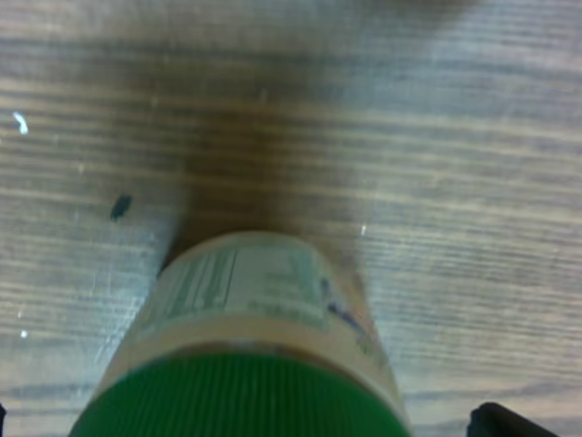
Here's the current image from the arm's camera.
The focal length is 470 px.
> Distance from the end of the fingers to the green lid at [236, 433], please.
Something like 3.3 cm.
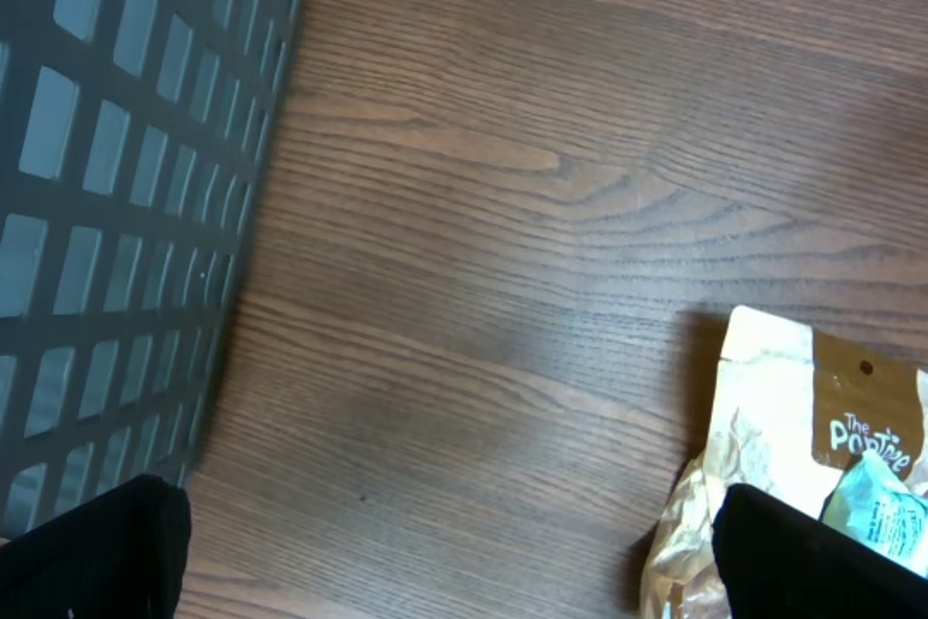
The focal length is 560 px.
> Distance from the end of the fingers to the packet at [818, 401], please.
Something like 24.1 cm.
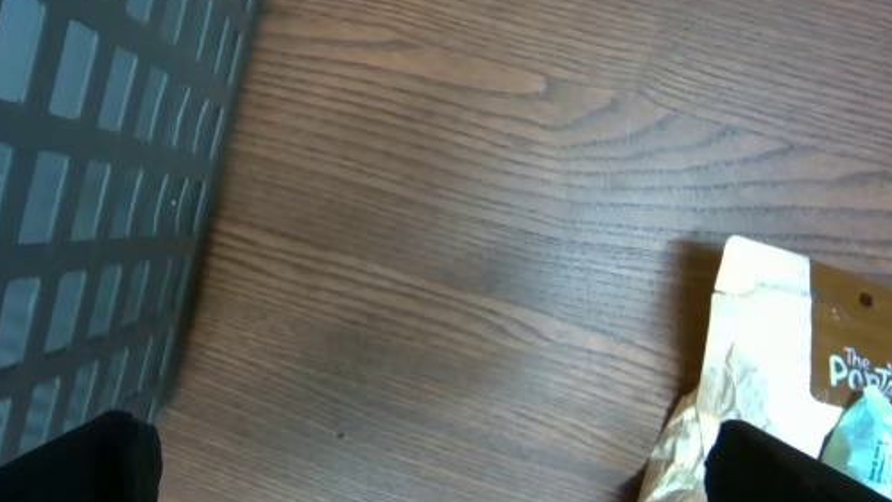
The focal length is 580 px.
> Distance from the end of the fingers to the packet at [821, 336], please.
Something like 23.9 cm.
